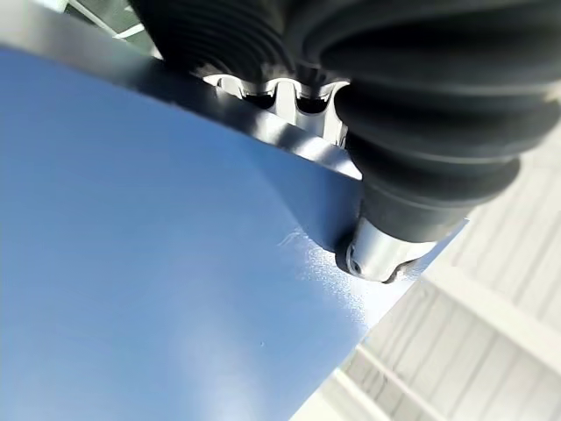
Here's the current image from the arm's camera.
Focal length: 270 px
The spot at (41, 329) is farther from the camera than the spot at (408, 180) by 21 millimeters.
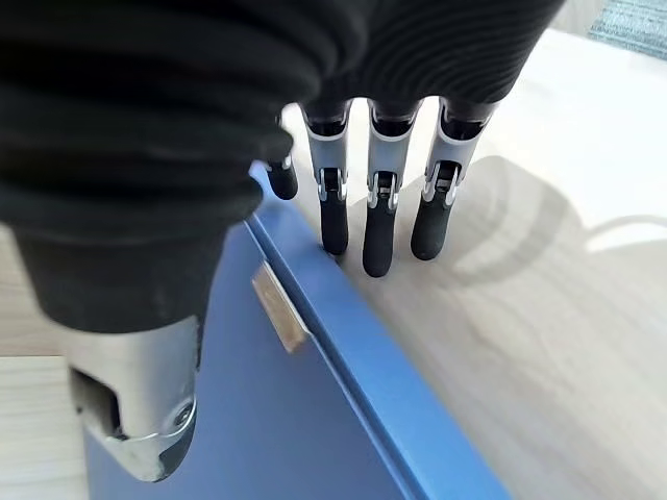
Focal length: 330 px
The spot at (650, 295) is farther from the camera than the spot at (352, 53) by 37 millimeters.
